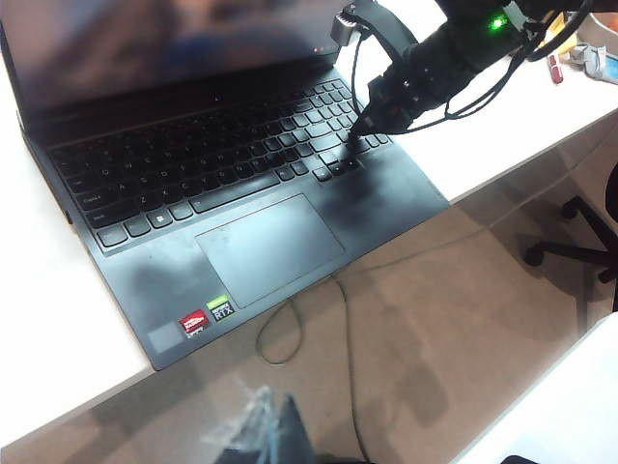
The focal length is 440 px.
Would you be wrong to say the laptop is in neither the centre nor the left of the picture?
Yes.
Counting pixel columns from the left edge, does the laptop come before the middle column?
Yes.
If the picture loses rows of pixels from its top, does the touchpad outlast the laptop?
Yes.
